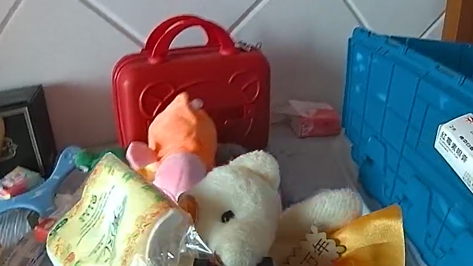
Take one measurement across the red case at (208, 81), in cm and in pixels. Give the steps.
True span ≈ 29.0 cm
Opposite edges: (112, 79), (269, 83)
Span in the image = √((269 − 112)² + (83 − 79)²) = 157 px
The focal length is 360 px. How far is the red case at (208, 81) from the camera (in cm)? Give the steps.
Depth = focal length × true span / span in the image = 360 × 29.0 / 157 = 66.5 cm
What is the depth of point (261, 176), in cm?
13.7
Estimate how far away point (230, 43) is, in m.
0.632
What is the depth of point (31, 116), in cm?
63.2
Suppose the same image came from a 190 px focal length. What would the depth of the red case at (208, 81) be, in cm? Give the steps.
Depth = focal length × true span / span in the image = 190 × 29.0 / 157 = 35.1 cm
